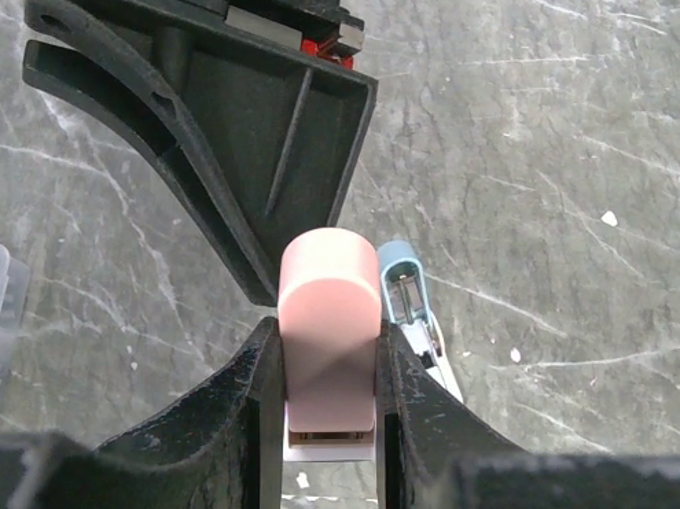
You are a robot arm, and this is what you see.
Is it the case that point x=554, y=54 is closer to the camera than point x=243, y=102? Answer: No.
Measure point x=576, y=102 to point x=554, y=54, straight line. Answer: Around 3.9 cm.
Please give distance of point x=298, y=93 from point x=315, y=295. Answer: Around 8.8 cm, point to point.
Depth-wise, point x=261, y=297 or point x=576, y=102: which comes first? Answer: The nearer one is point x=261, y=297.
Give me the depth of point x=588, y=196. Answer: Its depth is about 37.1 cm.
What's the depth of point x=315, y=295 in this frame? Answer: Depth: 12.0 cm.
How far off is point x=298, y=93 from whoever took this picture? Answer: I'd estimate 18.6 cm.
